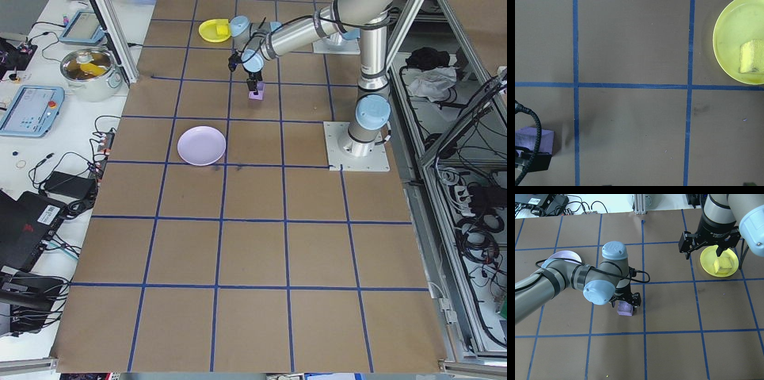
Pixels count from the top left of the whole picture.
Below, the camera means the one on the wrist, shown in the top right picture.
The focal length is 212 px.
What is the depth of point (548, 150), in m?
0.451
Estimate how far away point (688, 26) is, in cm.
44.8
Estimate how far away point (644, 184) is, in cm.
48.5
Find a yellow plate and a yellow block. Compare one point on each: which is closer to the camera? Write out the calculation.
Yellow plate: pixel (728, 36), depth ≈ 45.0 cm
Yellow block: pixel (761, 56), depth ≈ 40.7 cm
Comparison: 40.7 < 45.0
Answer: yellow block
